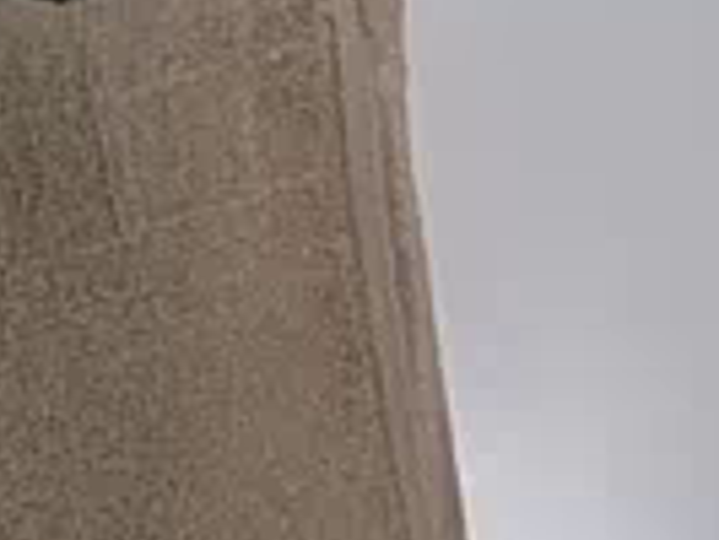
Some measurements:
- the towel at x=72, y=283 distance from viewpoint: 10.2 inches
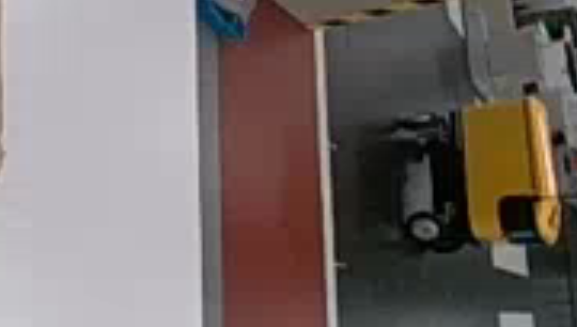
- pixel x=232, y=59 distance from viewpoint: 98.7 inches
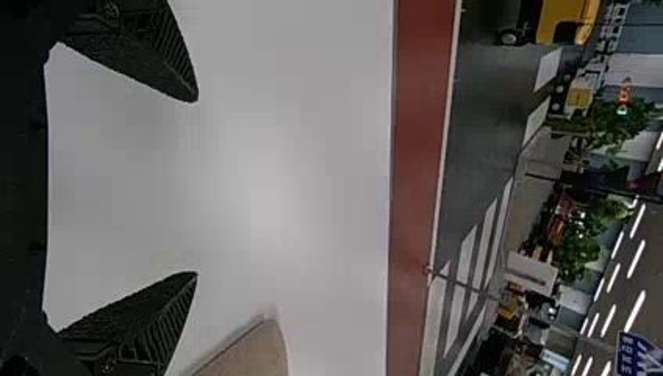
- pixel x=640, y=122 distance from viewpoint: 288.5 inches
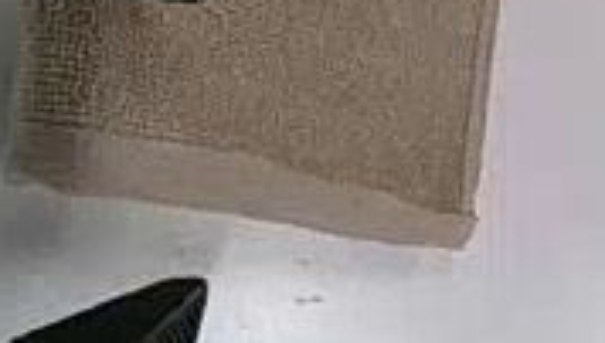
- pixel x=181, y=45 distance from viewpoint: 8.3 inches
